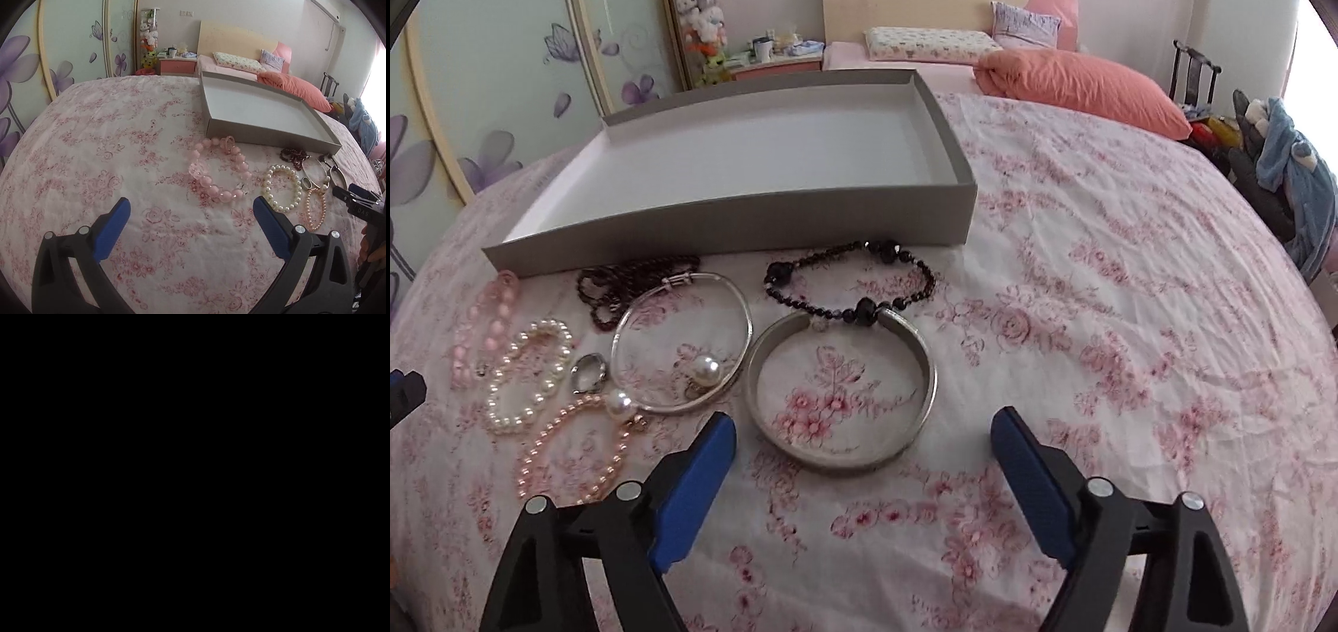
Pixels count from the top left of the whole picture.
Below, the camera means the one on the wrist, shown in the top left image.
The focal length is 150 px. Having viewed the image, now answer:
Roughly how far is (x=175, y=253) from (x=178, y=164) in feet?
0.322

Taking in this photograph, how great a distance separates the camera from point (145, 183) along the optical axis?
0.150 meters

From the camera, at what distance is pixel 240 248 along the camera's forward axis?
0.116m

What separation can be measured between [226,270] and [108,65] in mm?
1614

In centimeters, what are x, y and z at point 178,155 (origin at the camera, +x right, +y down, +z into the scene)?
(-1.7, -0.2, 18.0)

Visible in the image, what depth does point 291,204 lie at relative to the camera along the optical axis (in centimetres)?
14.9

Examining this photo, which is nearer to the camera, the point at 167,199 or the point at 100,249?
the point at 100,249

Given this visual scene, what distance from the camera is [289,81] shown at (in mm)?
952

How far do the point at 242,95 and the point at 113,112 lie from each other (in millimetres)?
283

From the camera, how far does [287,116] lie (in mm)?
294

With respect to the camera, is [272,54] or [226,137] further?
[272,54]

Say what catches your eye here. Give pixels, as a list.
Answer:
- pink pearl strand [315, 208]
- big pink bead bracelet [218, 169]
- white pearl bracelet [282, 188]

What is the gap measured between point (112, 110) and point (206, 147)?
7.18 inches

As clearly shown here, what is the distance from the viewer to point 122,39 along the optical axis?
1153 mm

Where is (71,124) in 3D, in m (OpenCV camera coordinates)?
(-0.220, -0.062, 0.200)

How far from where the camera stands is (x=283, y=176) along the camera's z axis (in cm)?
17.9

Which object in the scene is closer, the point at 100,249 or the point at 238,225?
the point at 100,249

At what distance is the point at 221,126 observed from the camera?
0.185 meters
